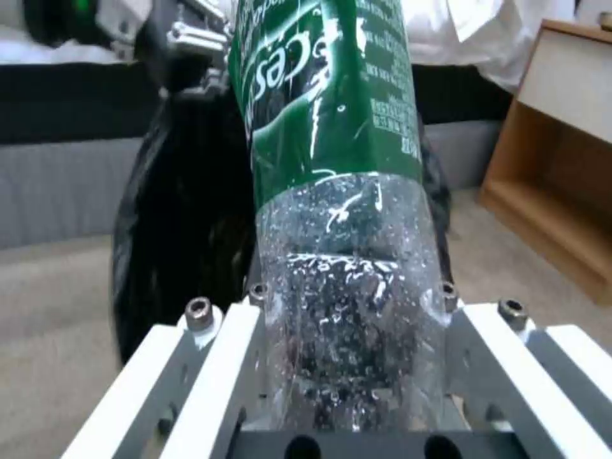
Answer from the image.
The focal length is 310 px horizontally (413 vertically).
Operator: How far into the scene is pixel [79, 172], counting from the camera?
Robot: 63.5 cm
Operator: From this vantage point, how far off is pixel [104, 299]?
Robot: 61.4 cm
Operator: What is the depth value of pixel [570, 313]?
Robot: 75.0 cm
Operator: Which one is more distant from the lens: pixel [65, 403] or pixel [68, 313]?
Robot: pixel [68, 313]
